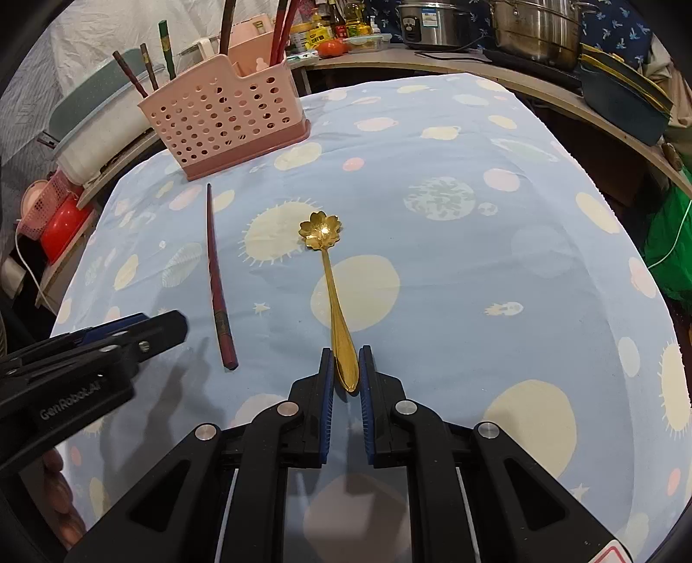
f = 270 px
Estimate depth: the spot at <420, 273>. Report lengths in cm. Reply in plain English.
Answer: The range from the camera to the spot at <420, 273> is 14.6 centimeters.
Range to the spot at <219, 330>? Report lengths in cm. Reply in plain English.
Answer: The spot at <219, 330> appears at a camera distance of 15.2 centimeters.
Do you think the spot at <374, 297> or the spot at <385, 471> is closer to the camera? Reply in plain English.
Answer: In this photo, of the spot at <374, 297> and the spot at <385, 471>, the one closer to the camera is the spot at <385, 471>.
